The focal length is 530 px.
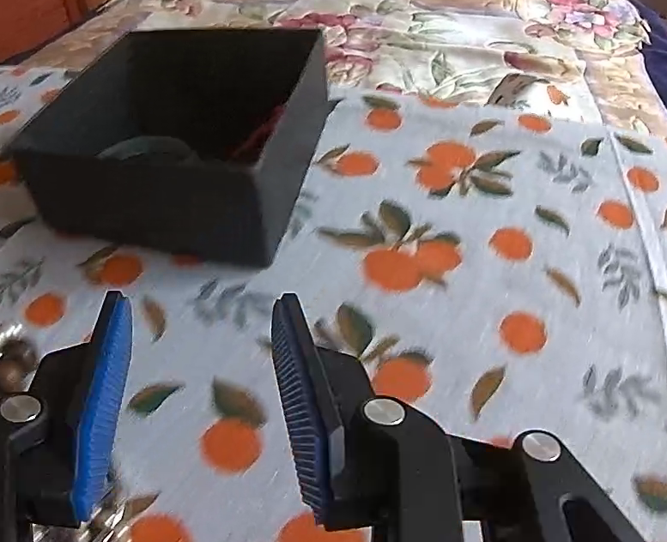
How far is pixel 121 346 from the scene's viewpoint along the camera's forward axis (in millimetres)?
99

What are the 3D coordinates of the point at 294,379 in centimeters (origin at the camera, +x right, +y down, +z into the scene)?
(-0.7, 2.1, 10.1)

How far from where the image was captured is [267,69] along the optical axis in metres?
0.28

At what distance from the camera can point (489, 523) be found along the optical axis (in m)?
0.08

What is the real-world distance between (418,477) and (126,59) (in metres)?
0.30

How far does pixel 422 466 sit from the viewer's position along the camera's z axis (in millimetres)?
76

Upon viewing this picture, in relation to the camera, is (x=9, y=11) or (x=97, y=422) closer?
(x=97, y=422)

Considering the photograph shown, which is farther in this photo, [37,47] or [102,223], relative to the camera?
[37,47]

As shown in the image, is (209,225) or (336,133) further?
(336,133)

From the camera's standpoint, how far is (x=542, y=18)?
3.559 feet

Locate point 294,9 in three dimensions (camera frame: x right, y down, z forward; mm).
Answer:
(-75, -623, 1159)

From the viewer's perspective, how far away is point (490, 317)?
0.695 feet

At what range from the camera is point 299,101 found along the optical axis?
0.23 meters

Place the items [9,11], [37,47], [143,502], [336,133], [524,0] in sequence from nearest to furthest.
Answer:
1. [143,502]
2. [336,133]
3. [9,11]
4. [37,47]
5. [524,0]

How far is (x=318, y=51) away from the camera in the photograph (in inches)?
10.01

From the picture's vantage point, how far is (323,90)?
0.28m

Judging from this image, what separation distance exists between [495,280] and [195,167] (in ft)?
0.44

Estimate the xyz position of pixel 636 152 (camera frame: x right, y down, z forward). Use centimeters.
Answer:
(18.7, -6.0, 27.7)

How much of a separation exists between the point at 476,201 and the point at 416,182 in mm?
33

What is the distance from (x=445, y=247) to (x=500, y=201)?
0.04 m

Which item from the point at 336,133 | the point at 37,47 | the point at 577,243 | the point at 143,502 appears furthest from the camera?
the point at 37,47

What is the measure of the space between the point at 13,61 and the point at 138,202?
3.365 ft

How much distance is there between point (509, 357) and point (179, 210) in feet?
0.48
